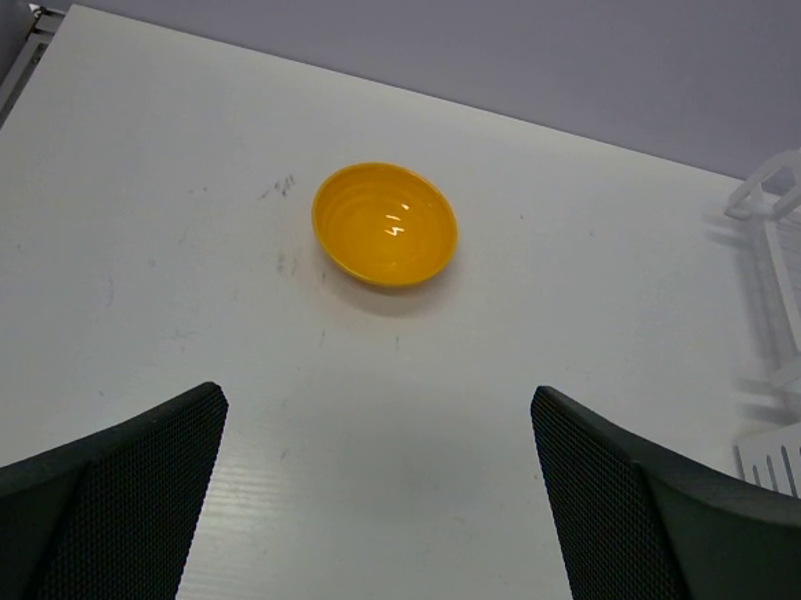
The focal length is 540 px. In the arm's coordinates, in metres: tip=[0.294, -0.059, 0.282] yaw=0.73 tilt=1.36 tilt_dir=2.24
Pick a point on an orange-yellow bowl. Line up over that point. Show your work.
Orange-yellow bowl: at (386, 225)
Where the gripper would land: (295, 522)
Error right in the picture: about 0.056 m
Error up in the picture: about 0.259 m
Picture right, in the arm's axes = (cos(yaw), sin(yaw)) = (cos(0.73), sin(0.73)) = (0.745, 0.667)
Picture up, in the arm's axes = (-sin(yaw), cos(yaw)) = (-0.667, 0.745)
Move = error right * picture right + error up * picture up = 0.056 * (0.745, 0.667) + 0.259 * (-0.667, 0.745) = (-0.131, 0.230) m
Target = tip + move = (0.294, -0.059) + (-0.131, 0.230) = (0.163, 0.171) m
Distance to move = sqrt((-0.131)^2 + 0.230^2) = 0.265 m
Lined up before the move (within 0.02 m)? 0.265 >= 0.02, so no
